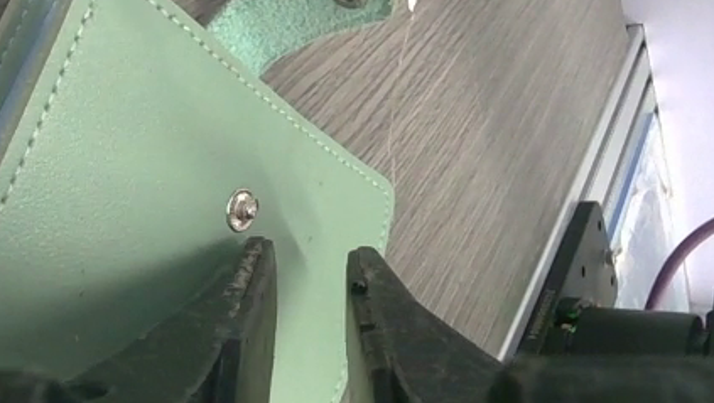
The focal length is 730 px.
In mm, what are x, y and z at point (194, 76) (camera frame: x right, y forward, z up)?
(-30, 131, 23)

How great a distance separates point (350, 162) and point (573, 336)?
0.209m

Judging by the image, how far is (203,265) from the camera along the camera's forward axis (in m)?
0.136

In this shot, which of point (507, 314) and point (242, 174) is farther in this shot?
point (507, 314)

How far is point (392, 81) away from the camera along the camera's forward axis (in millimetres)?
247

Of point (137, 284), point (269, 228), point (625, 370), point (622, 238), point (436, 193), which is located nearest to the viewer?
point (625, 370)

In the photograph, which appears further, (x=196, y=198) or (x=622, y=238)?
(x=622, y=238)

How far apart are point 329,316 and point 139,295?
56mm

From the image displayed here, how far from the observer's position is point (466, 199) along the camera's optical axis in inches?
11.65

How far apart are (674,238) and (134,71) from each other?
0.596 meters

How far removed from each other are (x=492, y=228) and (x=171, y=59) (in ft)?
0.705

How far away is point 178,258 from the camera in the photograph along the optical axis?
0.429 ft

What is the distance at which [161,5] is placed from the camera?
0.402 feet

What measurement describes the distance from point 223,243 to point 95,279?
29 millimetres

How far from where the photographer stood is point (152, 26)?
12.1 centimetres

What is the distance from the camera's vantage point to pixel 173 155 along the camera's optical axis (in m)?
0.128

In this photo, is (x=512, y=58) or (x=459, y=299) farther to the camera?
(x=512, y=58)

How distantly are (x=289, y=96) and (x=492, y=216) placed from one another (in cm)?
14.5

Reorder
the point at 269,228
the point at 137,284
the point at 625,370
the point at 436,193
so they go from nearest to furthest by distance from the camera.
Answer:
the point at 625,370
the point at 137,284
the point at 269,228
the point at 436,193

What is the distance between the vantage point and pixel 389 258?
244 millimetres

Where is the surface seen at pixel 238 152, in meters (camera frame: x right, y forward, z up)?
(-0.023, 0.142, 0.010)

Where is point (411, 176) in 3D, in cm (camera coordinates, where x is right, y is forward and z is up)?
(1.8, 25.7, 0.9)

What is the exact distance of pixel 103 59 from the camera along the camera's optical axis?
0.375 ft
